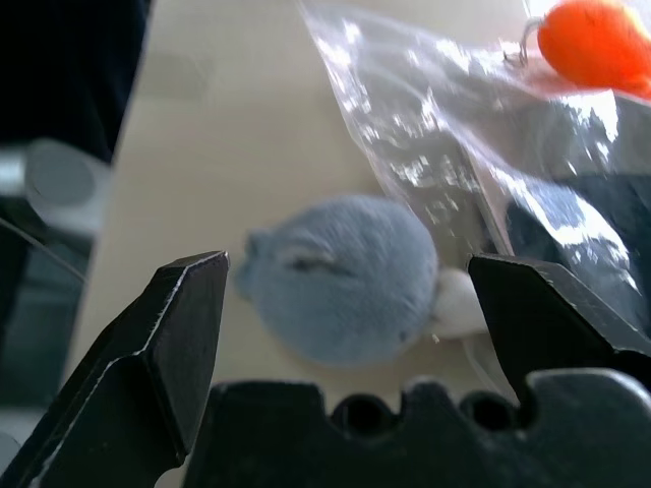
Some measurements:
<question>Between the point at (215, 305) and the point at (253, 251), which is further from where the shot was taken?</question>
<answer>point at (253, 251)</answer>
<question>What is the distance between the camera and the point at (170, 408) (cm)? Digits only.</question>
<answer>6.3</answer>
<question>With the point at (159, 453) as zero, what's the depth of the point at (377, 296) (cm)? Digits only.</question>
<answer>7.5</answer>
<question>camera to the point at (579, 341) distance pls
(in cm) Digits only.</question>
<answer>6.3</answer>
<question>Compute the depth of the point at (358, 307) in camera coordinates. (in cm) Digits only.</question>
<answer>14.0</answer>
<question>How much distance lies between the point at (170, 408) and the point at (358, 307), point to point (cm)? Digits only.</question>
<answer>8.6</answer>
